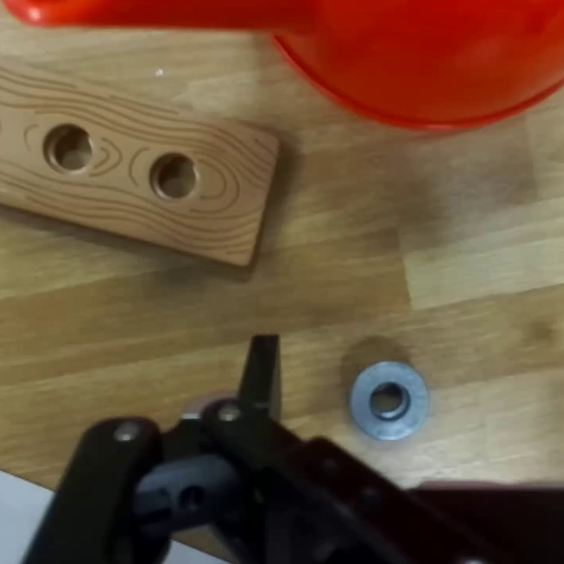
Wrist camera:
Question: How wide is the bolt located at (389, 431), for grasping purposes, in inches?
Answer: roughly 0.9 in

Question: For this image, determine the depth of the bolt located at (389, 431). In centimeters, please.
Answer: roughly 17.0 cm

